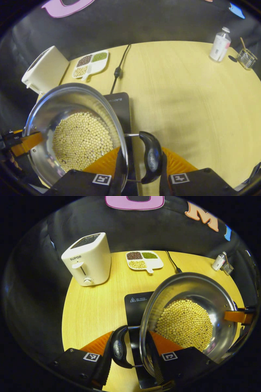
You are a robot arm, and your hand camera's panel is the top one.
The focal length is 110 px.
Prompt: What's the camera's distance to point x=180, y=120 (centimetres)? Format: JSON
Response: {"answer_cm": 23}

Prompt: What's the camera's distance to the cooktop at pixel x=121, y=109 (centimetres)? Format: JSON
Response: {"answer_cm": 21}

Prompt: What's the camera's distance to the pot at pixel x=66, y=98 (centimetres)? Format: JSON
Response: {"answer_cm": 20}

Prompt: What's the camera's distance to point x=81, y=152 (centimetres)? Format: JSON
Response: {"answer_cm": 18}

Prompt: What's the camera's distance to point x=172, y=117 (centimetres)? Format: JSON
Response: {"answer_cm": 24}

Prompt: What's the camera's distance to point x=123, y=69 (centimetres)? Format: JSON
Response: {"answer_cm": 36}

